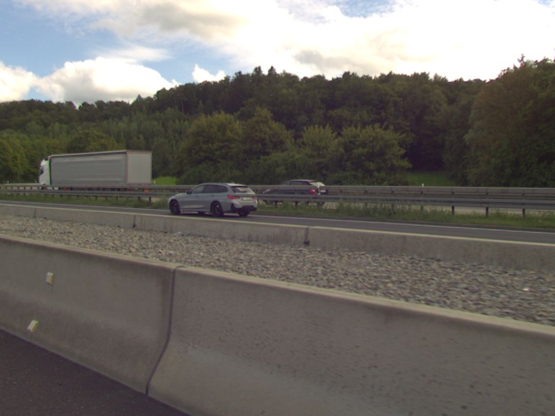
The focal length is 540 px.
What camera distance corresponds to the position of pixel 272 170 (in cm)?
5012

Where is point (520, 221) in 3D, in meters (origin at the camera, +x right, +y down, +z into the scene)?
(8.46, 0.43, 18.66)

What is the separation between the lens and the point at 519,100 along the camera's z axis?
35839mm

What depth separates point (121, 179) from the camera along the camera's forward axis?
45.9 metres

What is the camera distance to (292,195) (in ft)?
70.5

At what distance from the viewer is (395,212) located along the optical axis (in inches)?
867

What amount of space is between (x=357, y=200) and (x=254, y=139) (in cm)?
3095

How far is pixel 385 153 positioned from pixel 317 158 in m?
7.27

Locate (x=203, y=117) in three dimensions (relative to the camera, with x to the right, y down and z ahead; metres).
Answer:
(-8.63, -10.40, 62.19)

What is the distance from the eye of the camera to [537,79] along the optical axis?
33697 millimetres

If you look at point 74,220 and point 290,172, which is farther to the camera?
point 290,172

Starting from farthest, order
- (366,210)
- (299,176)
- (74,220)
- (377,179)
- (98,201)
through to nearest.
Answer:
(299,176) → (377,179) → (98,201) → (366,210) → (74,220)

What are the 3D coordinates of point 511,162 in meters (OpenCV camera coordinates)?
(15.60, -3.01, 35.49)

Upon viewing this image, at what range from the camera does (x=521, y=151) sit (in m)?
34.9

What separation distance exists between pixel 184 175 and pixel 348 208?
41.4 metres

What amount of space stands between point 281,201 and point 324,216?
3.29 meters

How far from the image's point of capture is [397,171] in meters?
45.7

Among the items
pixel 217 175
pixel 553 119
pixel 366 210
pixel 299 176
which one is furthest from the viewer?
pixel 217 175

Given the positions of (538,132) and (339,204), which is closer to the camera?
(339,204)

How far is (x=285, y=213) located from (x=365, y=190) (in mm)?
4147

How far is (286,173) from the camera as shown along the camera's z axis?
48.9m

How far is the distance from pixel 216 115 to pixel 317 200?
39.5 metres

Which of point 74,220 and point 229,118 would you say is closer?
point 74,220
